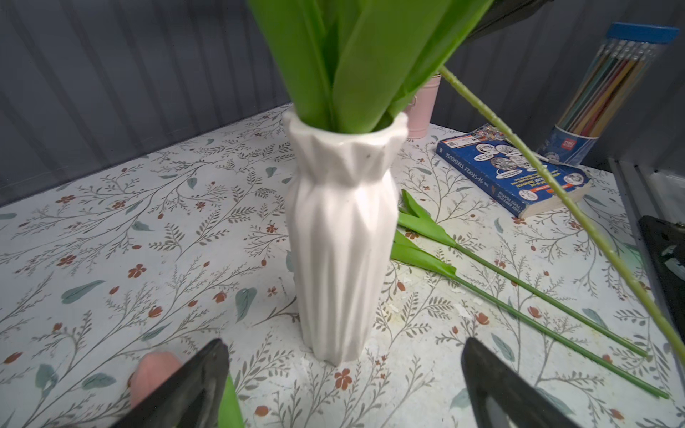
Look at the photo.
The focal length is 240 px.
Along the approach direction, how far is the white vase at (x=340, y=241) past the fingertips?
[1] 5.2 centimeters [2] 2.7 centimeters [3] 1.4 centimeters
[2]
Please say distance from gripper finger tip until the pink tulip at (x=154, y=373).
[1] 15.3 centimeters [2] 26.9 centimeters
[1]
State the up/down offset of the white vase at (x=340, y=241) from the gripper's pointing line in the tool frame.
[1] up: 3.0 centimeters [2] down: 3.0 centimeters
[1]
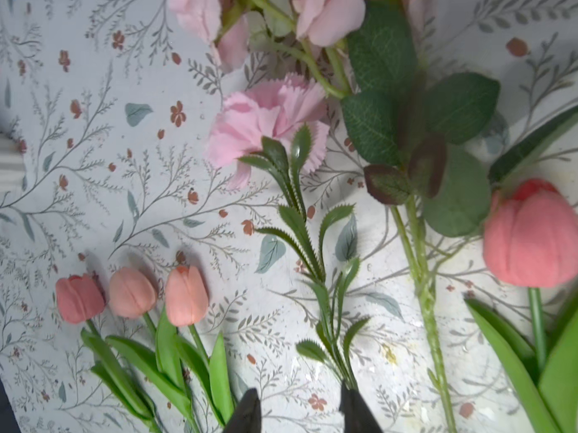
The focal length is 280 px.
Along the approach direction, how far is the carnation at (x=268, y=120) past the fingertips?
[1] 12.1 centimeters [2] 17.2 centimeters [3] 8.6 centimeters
[3]
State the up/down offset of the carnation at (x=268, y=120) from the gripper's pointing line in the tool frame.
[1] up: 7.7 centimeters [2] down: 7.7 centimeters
[1]
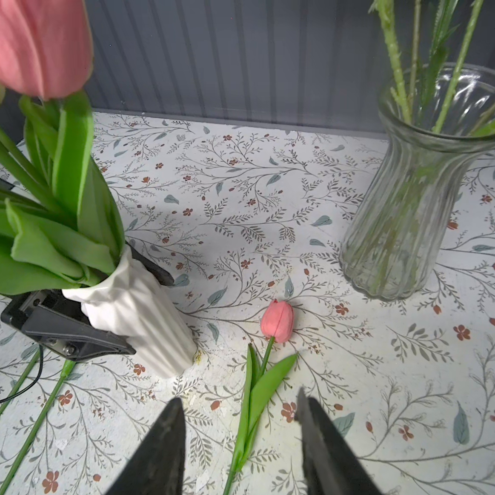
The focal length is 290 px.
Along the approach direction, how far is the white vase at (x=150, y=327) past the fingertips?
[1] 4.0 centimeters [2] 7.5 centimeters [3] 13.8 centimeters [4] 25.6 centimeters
[3]
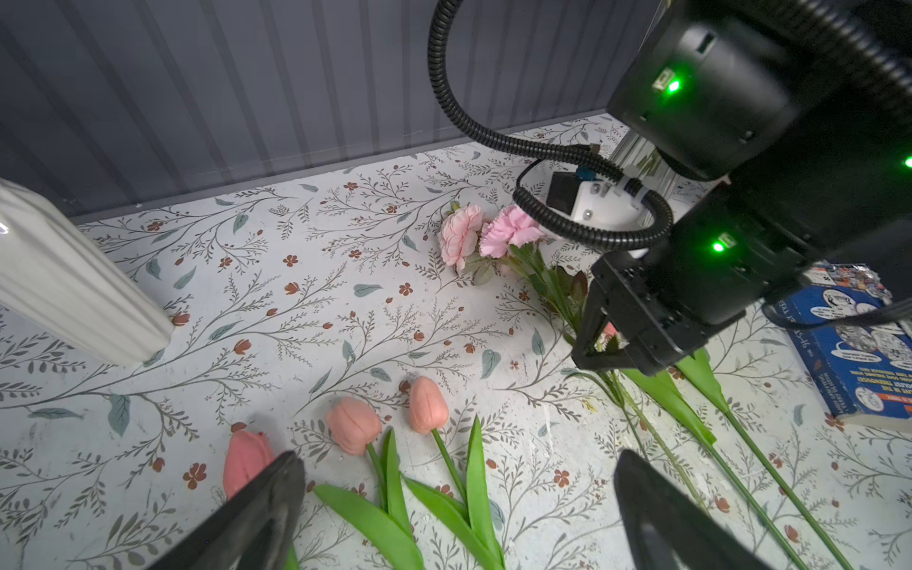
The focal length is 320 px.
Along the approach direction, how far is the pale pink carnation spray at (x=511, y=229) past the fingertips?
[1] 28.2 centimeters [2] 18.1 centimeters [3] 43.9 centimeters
[1]
